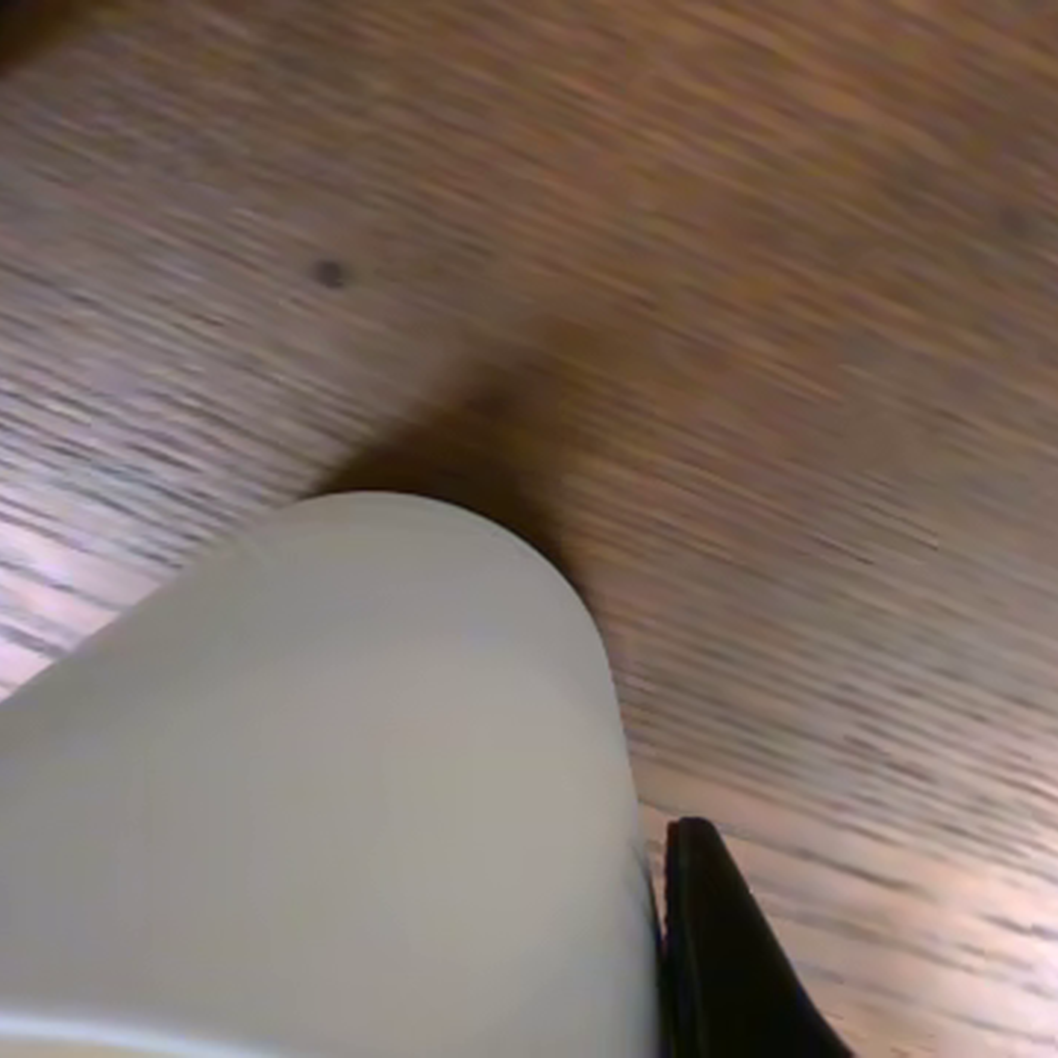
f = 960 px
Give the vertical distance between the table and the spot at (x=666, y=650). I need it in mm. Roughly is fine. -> 0mm
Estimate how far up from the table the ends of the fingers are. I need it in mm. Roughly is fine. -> 38mm
